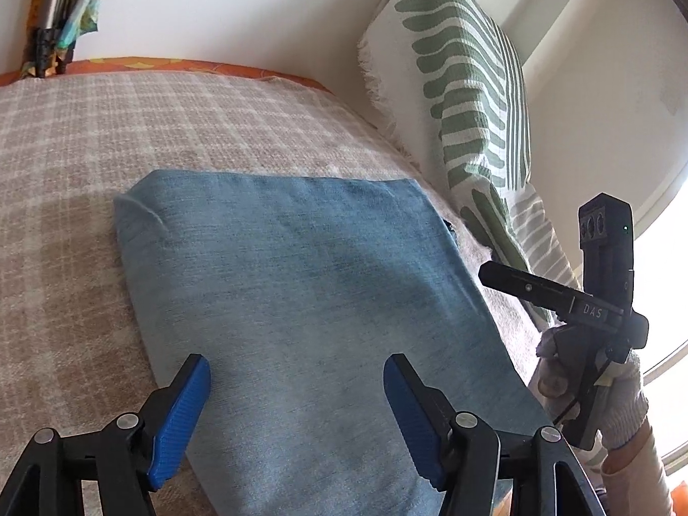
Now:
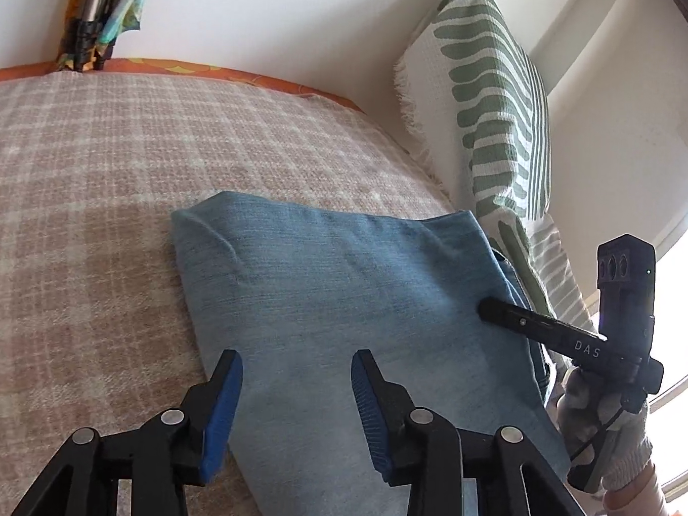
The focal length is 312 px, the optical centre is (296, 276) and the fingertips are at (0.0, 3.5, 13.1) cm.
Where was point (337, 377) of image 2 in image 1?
[274, 335]
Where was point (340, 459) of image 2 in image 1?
[276, 427]
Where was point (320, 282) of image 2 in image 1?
[250, 242]
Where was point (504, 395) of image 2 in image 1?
[472, 357]
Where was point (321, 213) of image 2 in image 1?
[253, 178]
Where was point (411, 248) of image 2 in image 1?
[357, 205]
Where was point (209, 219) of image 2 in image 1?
[141, 196]
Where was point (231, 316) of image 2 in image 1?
[158, 280]
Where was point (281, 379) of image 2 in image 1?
[208, 338]
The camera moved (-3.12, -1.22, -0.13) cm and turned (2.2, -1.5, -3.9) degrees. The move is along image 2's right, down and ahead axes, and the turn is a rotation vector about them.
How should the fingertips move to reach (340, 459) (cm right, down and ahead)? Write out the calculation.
Match in image 1: (276, 427)
Lens distortion: too large to triangulate
Depth: about 12.1 cm
Right of the camera: about 2.0 cm
Down from the camera: about 8.2 cm
From the fingertips = (right, down, depth) - fingertips = (2.0, 8.2, 12.1) - (0.0, 3.5, 13.1) = (2.0, 4.7, -1.0) cm
Would closing now pinch that exact spot? no
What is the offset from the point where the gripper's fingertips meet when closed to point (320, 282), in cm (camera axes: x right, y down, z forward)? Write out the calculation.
Match in image 1: (250, 242)
Lens distortion: small
Corrected for the turn = (250, 242) rotated by (-2.2, 1.5, 3.9) degrees = (260, 251)
Shift in x = 260 - 320 = -60 px
Pixels from centre = 260 - 296 = -36 px
Depth = (focal length * move right - pixels from centre * move ahead) / shift = (312 * (-3.12) - (-36) * (-0.13)) / (-60) = (-973.44 - 4.68) / (-60) = -978.12 / (-60) = 16.3 cm
Right of the camera = (x - centre x) * depth / focal length = (320 - 296) * 16.3 / 312 = 1.3 cm
Down from the camera = (y - centre y) * depth / focal length = (282 - 276) * 16.3 / 312 = 0.3 cm
From the fingertips = (right, down, depth) - fingertips = (1.3, 0.3, 16.3) - (0.0, 3.5, 13.1) = (1.3, -3.2, 3.2) cm
Would closing now pinch that exact spot? no
